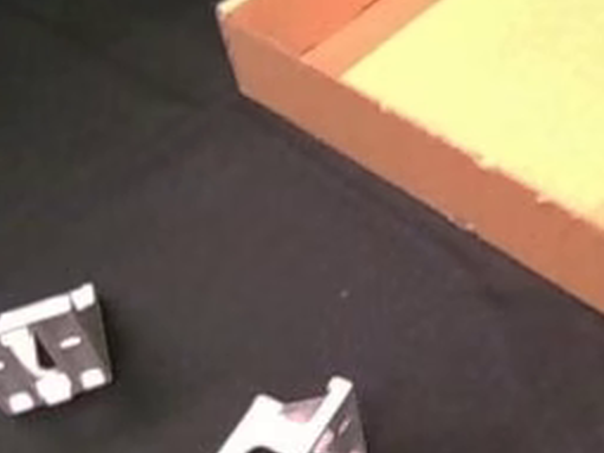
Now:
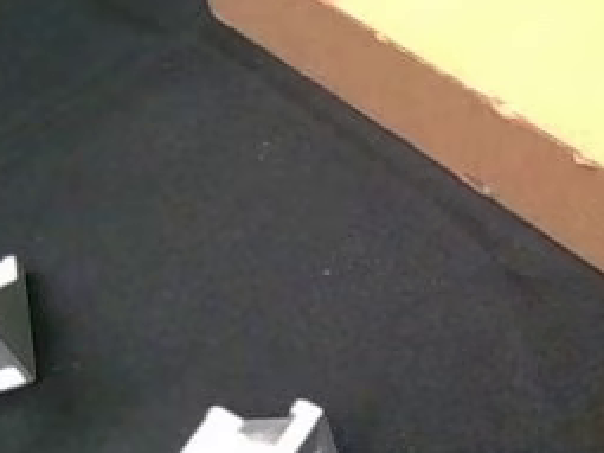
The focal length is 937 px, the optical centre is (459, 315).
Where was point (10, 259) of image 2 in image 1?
[88, 285]
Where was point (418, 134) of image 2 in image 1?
[412, 183]
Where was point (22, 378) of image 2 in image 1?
[103, 378]
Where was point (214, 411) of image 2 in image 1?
[259, 399]
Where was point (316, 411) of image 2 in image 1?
[347, 385]
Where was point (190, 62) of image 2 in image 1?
[223, 129]
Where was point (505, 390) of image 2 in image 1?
[487, 379]
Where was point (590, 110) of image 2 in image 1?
[551, 163]
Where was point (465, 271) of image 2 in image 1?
[453, 290]
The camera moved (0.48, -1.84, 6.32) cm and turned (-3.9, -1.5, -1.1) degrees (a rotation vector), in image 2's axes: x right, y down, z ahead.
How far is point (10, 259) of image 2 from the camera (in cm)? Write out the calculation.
Same point in image 1: (88, 285)
Lens distortion: small
Without the rotation = (88, 285) rotated by (3.9, 1.5, 1.1) degrees = (116, 215)
Disparity in x = 116 − 10 = 106 px
Pixels from centre = 116 − 459 = -343 px
Depth = (focal length × move right − pixels from centre × move ahead) / disparity = (937 × 0.48 − (-343) × 6.32) / 106 = (449.76 − (-2167.76)) / 106 = 2617.52 / 106 = 24.7 cm
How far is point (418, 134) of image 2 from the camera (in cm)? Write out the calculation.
Same point in image 1: (412, 183)
Lens distortion: small
Without the rotation = (412, 183) rotated by (3.9, 1.5, 1.1) degrees = (439, 117)
Disparity in x = 439 − 418 = 21 px
Pixels from centre = 439 − 459 = -20 px
Depth = (focal length × move right − pixels from centre × move ahead) / disparity = (937 × 0.48 − (-20) × 6.32) / 21 = (449.76 − (-126.4)) / 21 = 576.16 / 21 = 27.4 cm
